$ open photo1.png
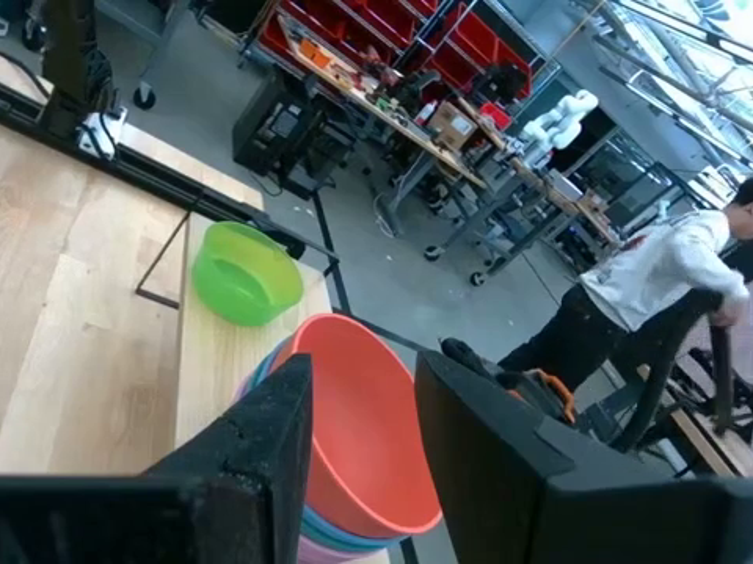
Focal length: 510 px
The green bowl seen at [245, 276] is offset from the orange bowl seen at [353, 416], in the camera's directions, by 98 mm to the left, 104 mm up and 170 mm forward.
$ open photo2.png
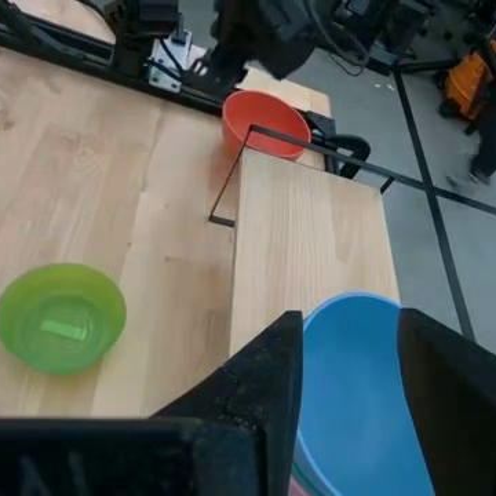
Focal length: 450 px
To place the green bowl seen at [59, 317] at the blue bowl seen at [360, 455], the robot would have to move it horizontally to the right in the image.
